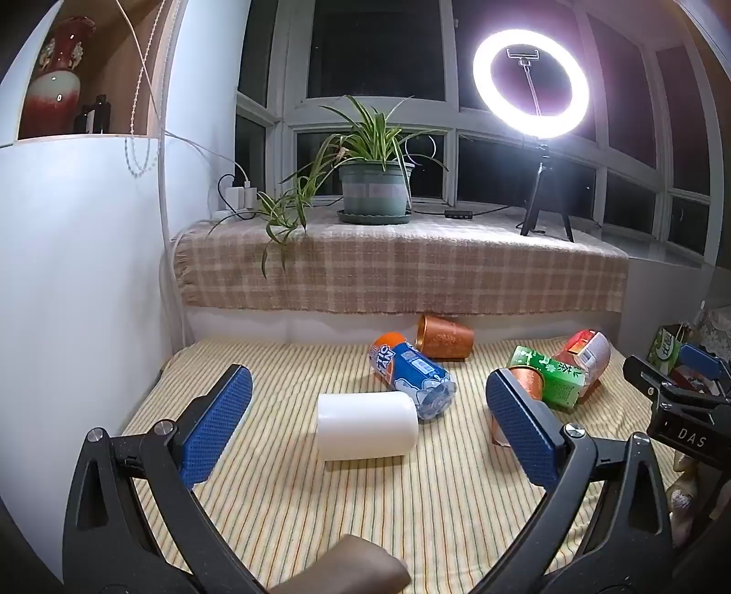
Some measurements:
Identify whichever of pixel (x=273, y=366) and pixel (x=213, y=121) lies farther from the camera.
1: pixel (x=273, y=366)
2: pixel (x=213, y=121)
2
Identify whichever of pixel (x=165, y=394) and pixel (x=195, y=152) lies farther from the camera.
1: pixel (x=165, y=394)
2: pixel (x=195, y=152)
2
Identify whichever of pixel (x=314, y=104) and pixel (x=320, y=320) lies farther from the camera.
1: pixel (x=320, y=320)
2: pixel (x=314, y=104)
2
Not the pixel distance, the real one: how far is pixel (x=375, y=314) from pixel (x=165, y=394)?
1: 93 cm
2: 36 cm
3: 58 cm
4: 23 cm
2
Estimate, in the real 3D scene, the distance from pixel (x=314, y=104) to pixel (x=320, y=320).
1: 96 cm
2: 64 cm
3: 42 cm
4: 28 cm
1
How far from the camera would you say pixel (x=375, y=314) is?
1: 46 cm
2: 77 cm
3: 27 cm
1
